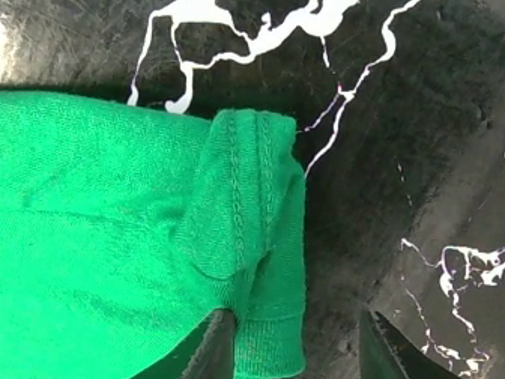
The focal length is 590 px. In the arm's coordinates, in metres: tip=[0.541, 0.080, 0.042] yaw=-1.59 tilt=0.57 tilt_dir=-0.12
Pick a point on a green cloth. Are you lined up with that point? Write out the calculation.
Green cloth: at (20, 245)
Where the gripper would land: (293, 311)
Error right in the picture ≈ -0.073 m
Error up in the picture ≈ 0.017 m
Picture right, in the arm's axes = (cos(yaw), sin(yaw)) = (cos(-1.59), sin(-1.59)) = (-0.019, -1.000)
Picture up, in the arm's axes = (-sin(yaw), cos(yaw)) = (1.000, -0.019)
Move = error right × picture right + error up × picture up = -0.073 × (-0.019, -1.000) + 0.017 × (1.000, -0.019) = (0.018, 0.073) m
Goal = tip + move = (0.541, 0.080) + (0.018, 0.073) = (0.559, 0.153) m
Length of the move = √(0.018² + 0.073²) = 0.075 m
Lined up (within 0.02 m)? 0.075 ≥ 0.02, so no
